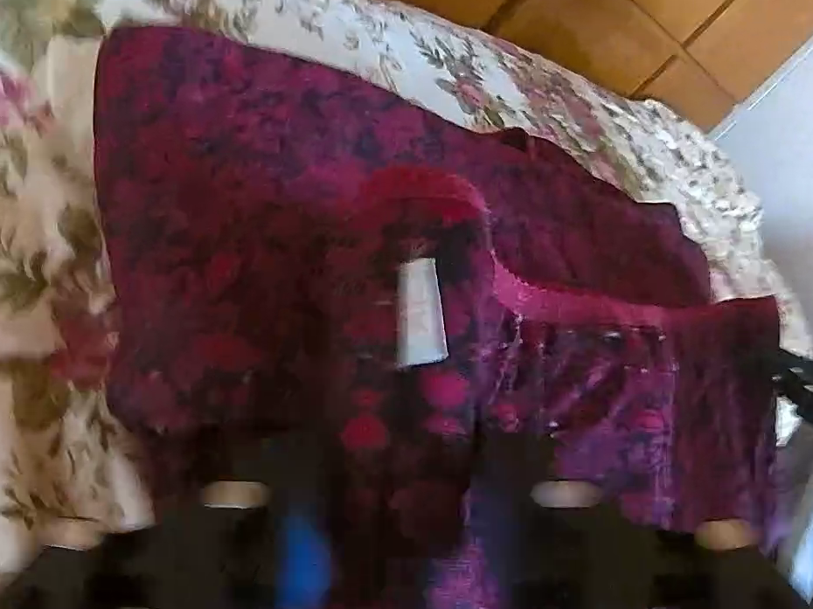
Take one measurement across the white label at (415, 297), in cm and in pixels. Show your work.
Physical size ≈ 2.2 cm
Endpoints: (411, 261), (423, 363)
Apparent size = √((423 − 411)² + (363 − 261)²) = 103 px
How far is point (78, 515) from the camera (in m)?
0.126
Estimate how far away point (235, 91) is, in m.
0.193
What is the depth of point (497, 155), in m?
0.258
